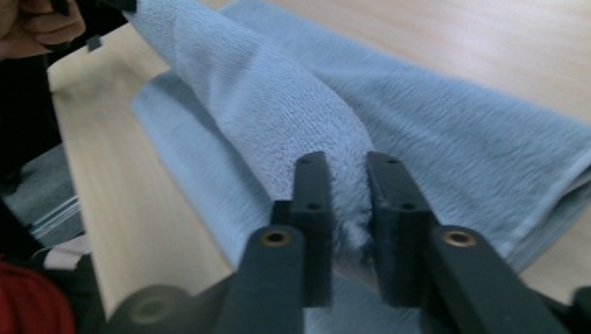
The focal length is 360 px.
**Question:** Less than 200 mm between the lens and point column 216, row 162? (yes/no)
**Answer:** No

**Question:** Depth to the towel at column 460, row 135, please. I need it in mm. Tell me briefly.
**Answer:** 188 mm.

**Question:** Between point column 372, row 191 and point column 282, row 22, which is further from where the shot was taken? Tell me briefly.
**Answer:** Probably point column 282, row 22.

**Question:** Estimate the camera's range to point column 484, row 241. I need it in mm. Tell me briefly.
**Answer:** It's about 67 mm away.

